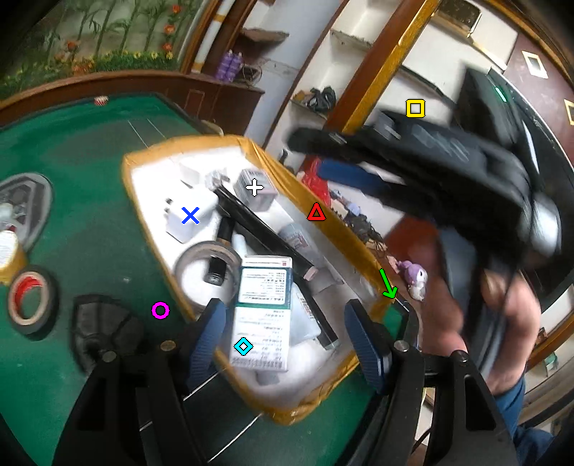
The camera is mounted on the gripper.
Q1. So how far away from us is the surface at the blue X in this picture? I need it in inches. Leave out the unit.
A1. 6.2

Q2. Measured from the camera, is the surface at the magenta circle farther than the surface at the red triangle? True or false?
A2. False.

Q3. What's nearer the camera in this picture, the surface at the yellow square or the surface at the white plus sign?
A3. surface at the white plus sign

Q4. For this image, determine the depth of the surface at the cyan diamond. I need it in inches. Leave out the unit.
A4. 4.2

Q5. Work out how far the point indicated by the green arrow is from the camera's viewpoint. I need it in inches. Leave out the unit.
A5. 7.7

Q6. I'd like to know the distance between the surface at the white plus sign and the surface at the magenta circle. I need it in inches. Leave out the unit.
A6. 5.9

